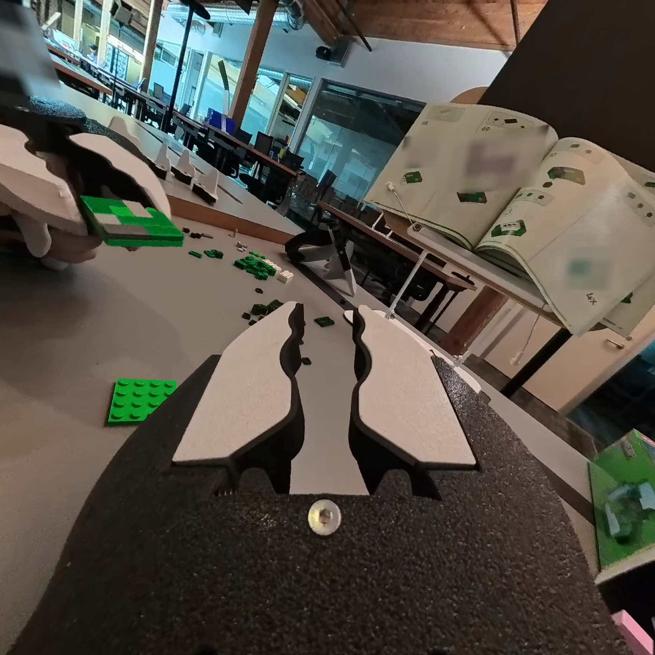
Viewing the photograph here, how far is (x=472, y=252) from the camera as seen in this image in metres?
0.370

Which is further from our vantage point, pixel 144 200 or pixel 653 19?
pixel 653 19

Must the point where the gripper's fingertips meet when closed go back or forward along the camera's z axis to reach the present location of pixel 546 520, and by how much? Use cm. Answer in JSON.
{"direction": "back", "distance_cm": 9.1}

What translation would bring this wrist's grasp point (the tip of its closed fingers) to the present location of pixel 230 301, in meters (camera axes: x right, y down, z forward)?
(-0.111, -0.020, 0.172)

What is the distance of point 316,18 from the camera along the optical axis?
4.302 meters

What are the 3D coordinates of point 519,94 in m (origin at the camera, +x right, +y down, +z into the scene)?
(0.261, -0.316, 0.373)

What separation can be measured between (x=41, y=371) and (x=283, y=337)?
5.97 inches

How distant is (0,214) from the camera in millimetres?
154

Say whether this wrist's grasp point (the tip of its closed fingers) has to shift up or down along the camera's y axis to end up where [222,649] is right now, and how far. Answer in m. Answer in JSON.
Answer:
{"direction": "down", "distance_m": 0.052}

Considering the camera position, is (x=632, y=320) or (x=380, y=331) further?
(x=632, y=320)

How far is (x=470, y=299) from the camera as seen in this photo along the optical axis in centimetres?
346.3

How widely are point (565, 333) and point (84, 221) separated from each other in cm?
157.4

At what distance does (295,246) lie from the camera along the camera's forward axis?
55.2 cm

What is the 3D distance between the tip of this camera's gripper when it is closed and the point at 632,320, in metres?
0.393

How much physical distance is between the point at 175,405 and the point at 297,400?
3.3cm

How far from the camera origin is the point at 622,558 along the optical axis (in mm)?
213

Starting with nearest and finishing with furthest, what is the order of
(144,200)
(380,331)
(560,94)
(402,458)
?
(402,458)
(380,331)
(144,200)
(560,94)

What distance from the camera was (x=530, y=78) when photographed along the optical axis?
1.215 ft

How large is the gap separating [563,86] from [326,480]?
0.543 m

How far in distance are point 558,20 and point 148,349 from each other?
0.630 meters

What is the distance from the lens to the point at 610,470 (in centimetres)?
33.7

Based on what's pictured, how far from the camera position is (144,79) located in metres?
4.990

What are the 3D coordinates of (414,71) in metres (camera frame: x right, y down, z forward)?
(1.225, -3.602, 3.861)

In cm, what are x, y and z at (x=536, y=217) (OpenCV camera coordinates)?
(23.9, -12.5, 31.4)

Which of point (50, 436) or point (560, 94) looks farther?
point (560, 94)

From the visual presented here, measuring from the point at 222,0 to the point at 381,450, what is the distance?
7.479m

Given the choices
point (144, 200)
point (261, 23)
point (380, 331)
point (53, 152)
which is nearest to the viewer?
point (380, 331)
